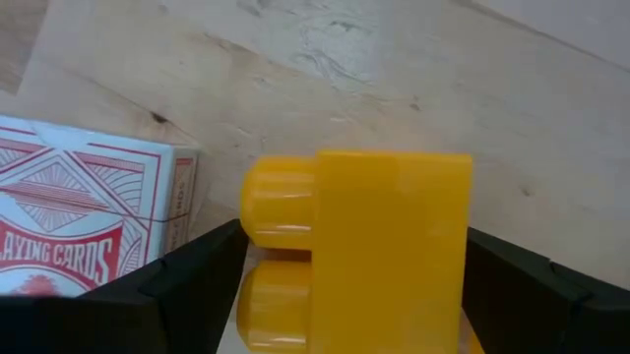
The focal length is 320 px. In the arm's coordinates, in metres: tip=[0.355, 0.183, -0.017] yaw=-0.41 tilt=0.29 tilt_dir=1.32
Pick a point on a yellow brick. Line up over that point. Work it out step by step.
Yellow brick: pixel (369, 246)
Where the gripper would land: (345, 232)
Offset right in the picture ≈ 0.004 m
Offset up in the picture ≈ 0.004 m
Picture right, in the arm's axes = (cos(yaw), sin(yaw)) = (cos(-0.41), sin(-0.41)) = (0.917, -0.399)
Picture up, in the arm's axes = (-sin(yaw), cos(yaw)) = (0.399, 0.917)
Move = offset right · picture right + offset up · picture up = 0.004 · (0.917, -0.399) + 0.004 · (0.399, 0.917) = (0.005, 0.002) m
Goal = tip + move = (0.355, 0.183) + (0.005, 0.002) = (0.360, 0.185) m
Length of the move = √(0.005² + 0.002²) = 0.005 m
Lined up to begin with (within 0.02 m)? 0.005 < 0.02, so yes
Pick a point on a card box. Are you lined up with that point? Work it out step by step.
Card box: pixel (79, 231)
Where the gripper would land: (345, 232)
Offset right in the picture ≈ -0.078 m
Offset up in the picture ≈ 0.004 m
Picture right, in the arm's axes = (cos(yaw), sin(yaw)) = (cos(-0.41), sin(-0.41)) = (0.917, -0.399)
Picture up, in the arm's axes = (-sin(yaw), cos(yaw)) = (0.399, 0.917)
Move = offset right · picture right + offset up · picture up = -0.078 · (0.917, -0.399) + 0.004 · (0.399, 0.917) = (-0.070, 0.035) m
Goal = tip + move = (0.355, 0.183) + (-0.070, 0.035) = (0.285, 0.218) m
Length of the move = √((-0.070)² + 0.035²) = 0.078 m
Lined up (within 0.02 m)? 0.078 ≥ 0.02, so no
